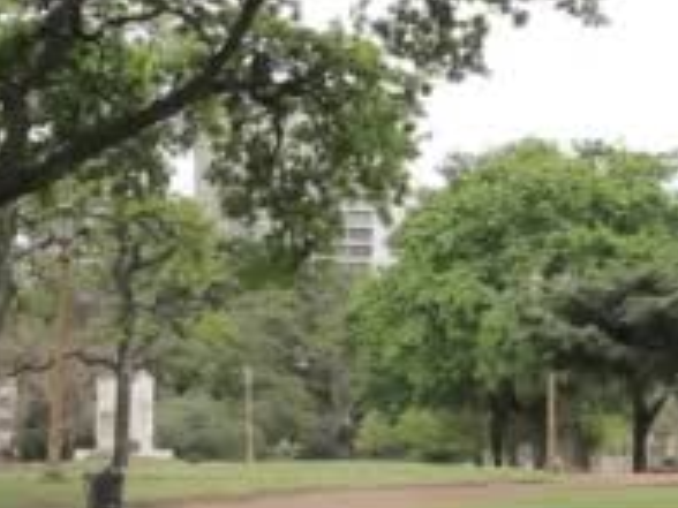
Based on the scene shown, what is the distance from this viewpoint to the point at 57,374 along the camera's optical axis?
160ft

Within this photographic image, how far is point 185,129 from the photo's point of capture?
1477 inches

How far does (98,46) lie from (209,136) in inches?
108

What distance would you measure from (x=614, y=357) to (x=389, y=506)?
11.5m

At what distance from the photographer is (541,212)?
262ft

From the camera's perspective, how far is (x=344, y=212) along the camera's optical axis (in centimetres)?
3635

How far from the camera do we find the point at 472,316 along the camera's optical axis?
79.3 meters

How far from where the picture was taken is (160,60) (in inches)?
1386

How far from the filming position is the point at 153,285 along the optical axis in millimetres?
55863

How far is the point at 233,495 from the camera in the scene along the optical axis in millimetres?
41907

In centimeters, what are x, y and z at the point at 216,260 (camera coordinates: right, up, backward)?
(-298, -17, -5189)

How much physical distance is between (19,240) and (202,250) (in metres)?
10.1

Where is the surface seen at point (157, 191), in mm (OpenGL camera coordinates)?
(-3354, 1149, -39466)

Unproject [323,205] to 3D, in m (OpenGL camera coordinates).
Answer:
(-0.26, 0.81, -35.67)

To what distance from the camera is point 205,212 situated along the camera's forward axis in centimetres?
5447
